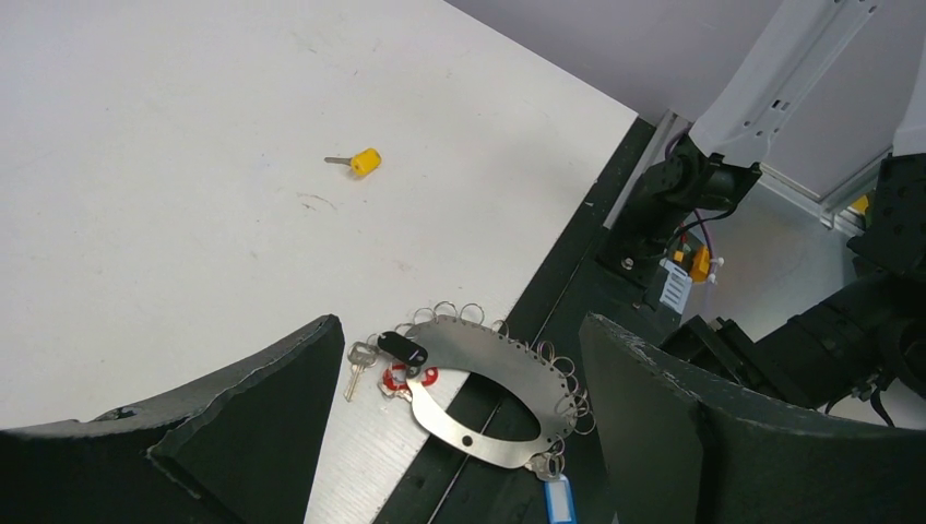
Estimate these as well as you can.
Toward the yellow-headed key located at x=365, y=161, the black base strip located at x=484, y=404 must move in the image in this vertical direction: up.
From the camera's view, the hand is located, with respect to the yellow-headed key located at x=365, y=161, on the right.
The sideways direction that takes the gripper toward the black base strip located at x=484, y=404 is right.
